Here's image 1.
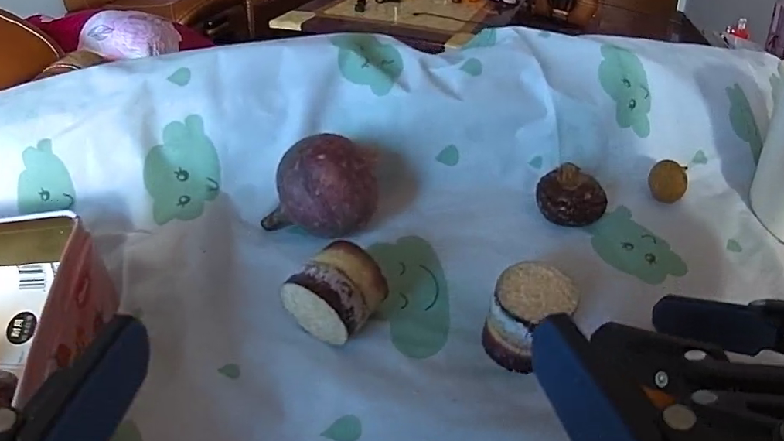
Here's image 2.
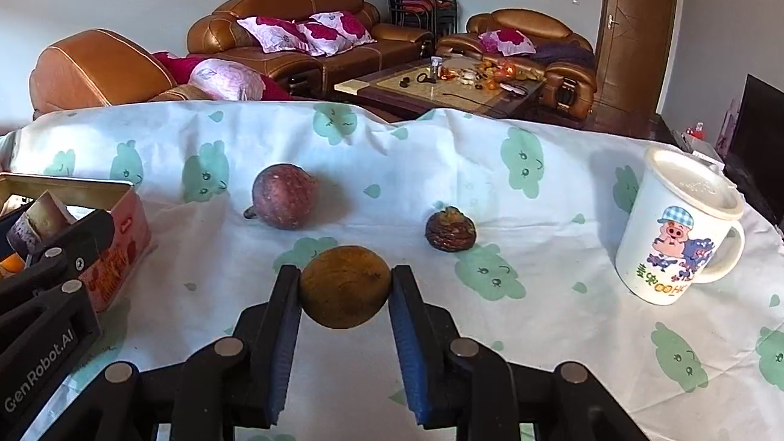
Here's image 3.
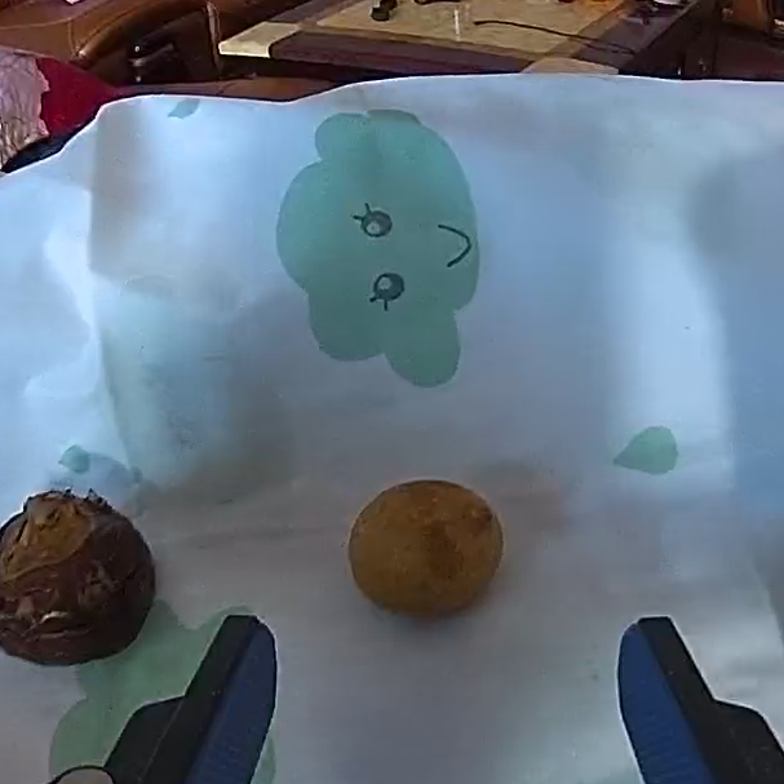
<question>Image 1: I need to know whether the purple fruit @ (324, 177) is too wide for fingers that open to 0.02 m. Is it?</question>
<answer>Yes</answer>
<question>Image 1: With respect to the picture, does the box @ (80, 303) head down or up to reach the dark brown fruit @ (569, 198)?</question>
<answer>Up</answer>
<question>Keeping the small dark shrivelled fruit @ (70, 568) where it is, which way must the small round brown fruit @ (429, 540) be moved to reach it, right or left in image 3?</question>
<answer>Left</answer>
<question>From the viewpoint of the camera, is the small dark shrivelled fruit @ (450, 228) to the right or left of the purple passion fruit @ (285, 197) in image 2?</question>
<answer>Right</answer>
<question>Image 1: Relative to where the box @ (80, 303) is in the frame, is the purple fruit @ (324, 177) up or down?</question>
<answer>Up</answer>
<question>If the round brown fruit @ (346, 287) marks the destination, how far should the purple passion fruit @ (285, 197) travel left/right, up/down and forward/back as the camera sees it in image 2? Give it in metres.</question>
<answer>Right: 0.042 m, then down: 0.019 m, then back: 0.156 m</answer>
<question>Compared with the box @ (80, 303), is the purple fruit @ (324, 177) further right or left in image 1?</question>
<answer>Right</answer>
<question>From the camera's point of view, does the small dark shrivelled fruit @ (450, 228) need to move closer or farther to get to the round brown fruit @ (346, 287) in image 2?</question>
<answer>Closer</answer>
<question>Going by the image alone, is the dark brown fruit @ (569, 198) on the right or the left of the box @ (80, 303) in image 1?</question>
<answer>Right</answer>
